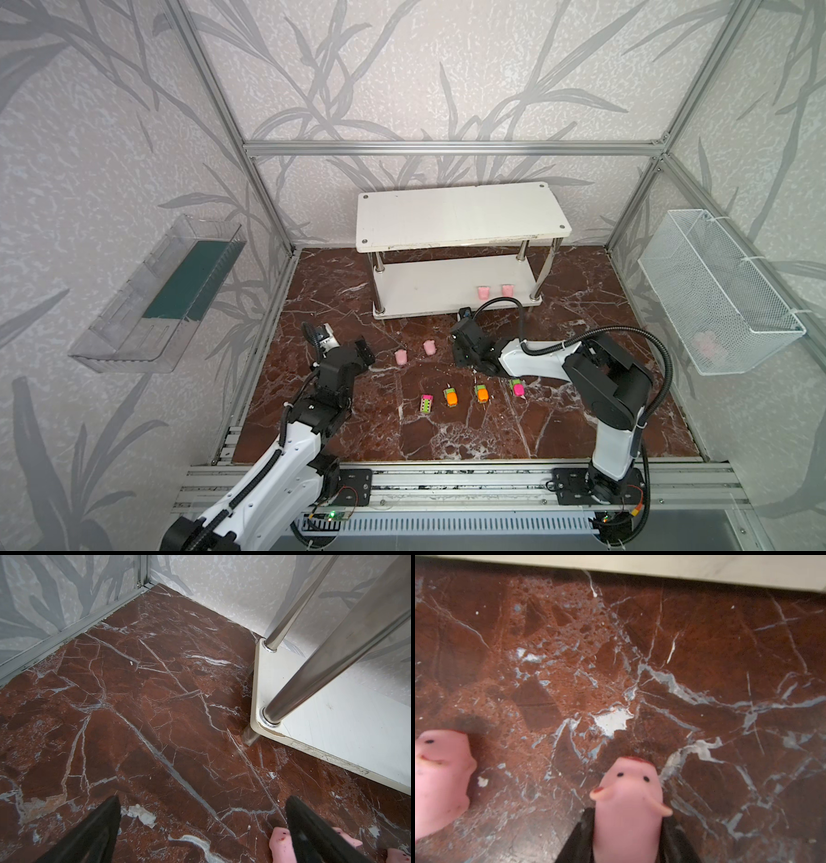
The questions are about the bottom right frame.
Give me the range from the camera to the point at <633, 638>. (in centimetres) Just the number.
12.0
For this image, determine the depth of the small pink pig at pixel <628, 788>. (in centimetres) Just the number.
8.2
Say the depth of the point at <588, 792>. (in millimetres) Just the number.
105
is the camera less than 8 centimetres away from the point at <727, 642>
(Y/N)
N
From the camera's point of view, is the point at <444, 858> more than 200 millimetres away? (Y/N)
N
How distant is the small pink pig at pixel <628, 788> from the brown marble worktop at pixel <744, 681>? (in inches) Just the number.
3.4
